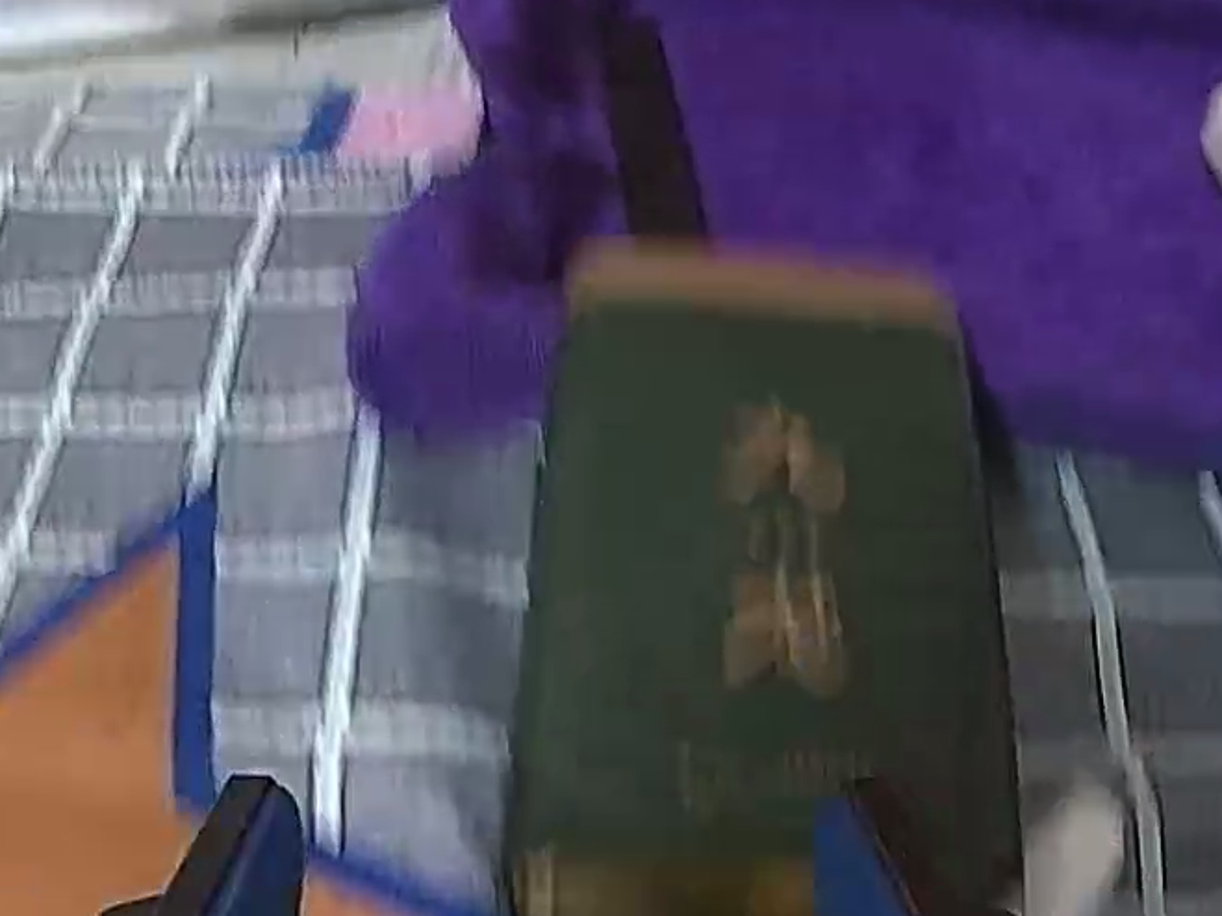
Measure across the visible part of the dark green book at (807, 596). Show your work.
Real size ~ 7.6 cm
Opposite edges: (531, 585), (996, 605)
Size in pixels = sqrt((996 - 531)**2 + (605 - 585)**2) = 465 px
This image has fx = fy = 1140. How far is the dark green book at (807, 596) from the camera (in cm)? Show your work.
Distance from the camera = focal length * real size / size in pixels = 1140 * 7.6 / 465 = 18.6 cm
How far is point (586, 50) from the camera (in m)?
0.341
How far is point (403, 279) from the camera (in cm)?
24.5
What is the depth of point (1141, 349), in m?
0.282
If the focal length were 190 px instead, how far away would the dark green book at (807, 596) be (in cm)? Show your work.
Distance from the camera = focal length * real size / size in pixels = 190 * 7.6 / 465 = 3.1 cm
